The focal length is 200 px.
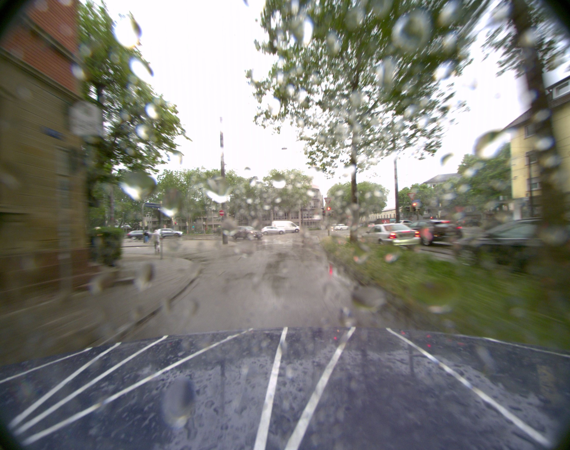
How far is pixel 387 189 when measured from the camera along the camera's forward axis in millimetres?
78943

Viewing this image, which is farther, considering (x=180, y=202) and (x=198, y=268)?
(x=180, y=202)

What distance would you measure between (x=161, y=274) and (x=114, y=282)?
2187 mm

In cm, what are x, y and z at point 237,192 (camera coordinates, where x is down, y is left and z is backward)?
(-1019, 1423, -5911)

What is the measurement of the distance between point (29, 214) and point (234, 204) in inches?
2345

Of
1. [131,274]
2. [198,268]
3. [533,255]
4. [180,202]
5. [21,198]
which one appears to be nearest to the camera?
[533,255]

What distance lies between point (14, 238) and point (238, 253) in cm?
967

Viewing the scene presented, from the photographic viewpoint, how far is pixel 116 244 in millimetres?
7691

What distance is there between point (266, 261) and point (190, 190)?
5565 cm

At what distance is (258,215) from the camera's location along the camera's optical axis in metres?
75.1

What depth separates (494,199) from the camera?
28933 mm

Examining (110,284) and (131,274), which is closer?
(110,284)

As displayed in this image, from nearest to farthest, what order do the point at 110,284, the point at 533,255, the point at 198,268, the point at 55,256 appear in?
the point at 533,255
the point at 55,256
the point at 110,284
the point at 198,268

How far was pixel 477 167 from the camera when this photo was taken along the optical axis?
2960 centimetres

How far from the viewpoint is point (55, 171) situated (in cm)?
412

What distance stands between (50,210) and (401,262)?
8.85 meters

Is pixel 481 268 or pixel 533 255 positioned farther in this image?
pixel 481 268

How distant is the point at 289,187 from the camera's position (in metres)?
58.8

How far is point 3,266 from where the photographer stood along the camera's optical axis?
348 cm

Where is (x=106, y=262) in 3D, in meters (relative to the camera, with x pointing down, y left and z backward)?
(1.32, 6.69, -7.44)

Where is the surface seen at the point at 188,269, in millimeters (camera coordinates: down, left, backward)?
(1807, 4182, -8598)

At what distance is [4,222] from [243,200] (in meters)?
69.8

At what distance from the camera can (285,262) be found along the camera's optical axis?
8828 millimetres
